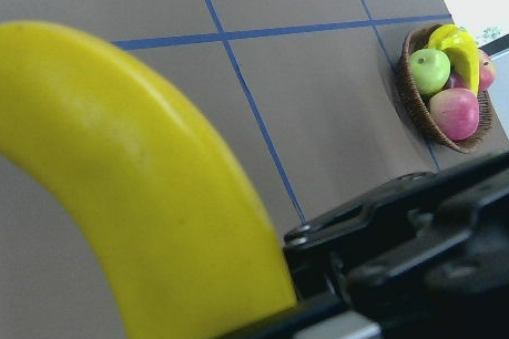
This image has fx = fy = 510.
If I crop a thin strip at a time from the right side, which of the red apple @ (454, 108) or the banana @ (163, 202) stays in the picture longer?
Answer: the banana
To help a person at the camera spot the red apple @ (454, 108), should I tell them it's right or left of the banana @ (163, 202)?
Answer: right
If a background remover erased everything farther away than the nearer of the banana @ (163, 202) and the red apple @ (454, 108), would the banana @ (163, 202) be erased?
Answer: no
